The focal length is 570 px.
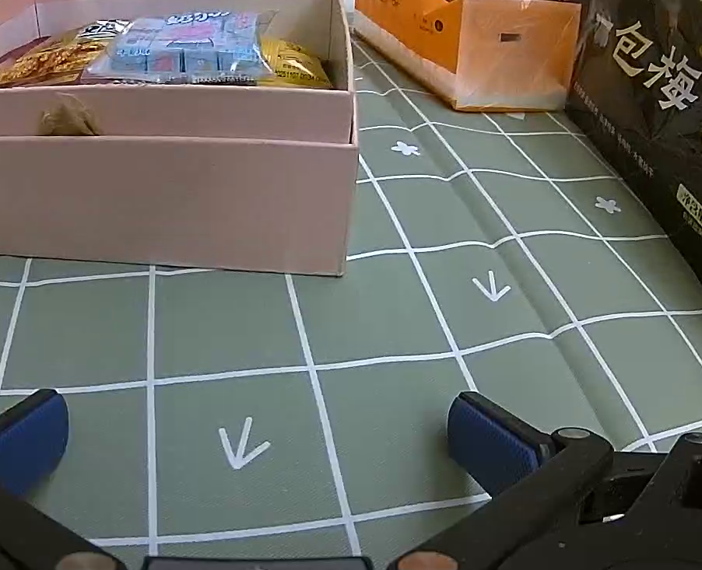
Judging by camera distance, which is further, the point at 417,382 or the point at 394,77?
the point at 394,77

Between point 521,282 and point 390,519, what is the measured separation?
4.25 inches

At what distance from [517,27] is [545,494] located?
11.67 inches

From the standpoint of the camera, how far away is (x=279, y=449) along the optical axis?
146 mm

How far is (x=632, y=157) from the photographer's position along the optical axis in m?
0.27

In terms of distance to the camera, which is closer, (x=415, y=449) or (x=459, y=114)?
(x=415, y=449)

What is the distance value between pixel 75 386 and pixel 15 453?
58 mm

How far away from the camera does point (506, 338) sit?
0.605 ft

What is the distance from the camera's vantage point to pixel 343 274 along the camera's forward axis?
200 millimetres

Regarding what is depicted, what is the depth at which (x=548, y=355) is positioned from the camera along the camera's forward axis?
0.18 meters

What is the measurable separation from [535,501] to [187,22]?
0.808 feet

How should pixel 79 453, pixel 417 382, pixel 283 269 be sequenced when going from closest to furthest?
pixel 79 453
pixel 417 382
pixel 283 269

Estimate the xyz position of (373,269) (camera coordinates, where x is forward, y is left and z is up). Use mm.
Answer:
(205, -8, 5)

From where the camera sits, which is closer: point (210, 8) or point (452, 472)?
point (452, 472)

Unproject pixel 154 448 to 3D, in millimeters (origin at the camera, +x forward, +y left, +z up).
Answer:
(141, 50, -43)

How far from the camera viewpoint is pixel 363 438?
151 mm

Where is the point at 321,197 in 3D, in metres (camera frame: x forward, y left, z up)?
(0.180, 0.009, 0.027)

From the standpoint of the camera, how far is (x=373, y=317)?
18.7 cm

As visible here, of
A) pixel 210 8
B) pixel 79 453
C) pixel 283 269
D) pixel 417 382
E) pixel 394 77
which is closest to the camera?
pixel 79 453

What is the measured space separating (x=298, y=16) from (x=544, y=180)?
172 mm

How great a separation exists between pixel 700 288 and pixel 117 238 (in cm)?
23.7

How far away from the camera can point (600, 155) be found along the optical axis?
30.7 centimetres

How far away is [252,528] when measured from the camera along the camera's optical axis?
127 mm
